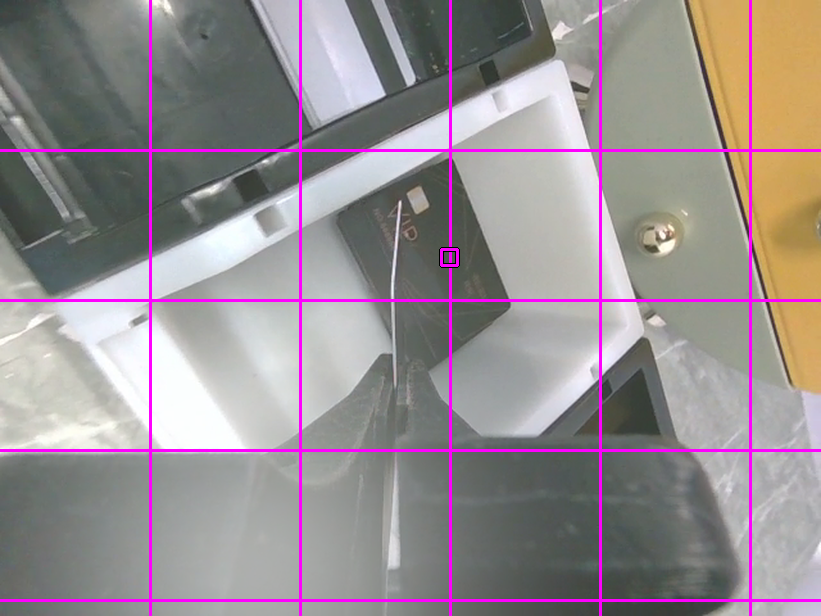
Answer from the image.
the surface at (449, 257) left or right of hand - right
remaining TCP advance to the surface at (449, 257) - 92 mm
